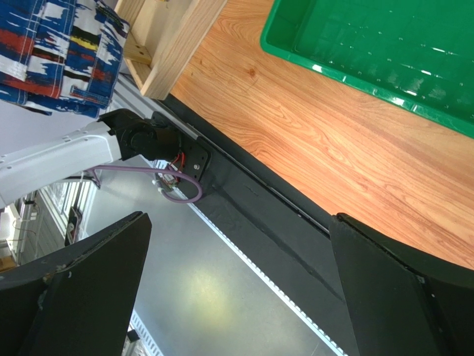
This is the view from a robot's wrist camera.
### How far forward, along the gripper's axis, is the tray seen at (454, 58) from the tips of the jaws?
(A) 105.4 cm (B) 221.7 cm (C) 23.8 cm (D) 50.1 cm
C

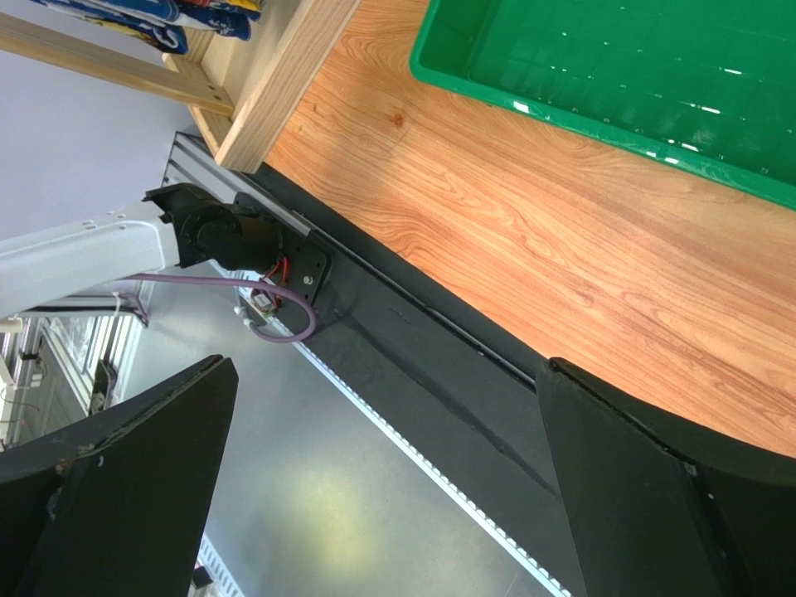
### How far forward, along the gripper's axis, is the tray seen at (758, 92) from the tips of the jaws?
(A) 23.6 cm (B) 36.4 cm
A

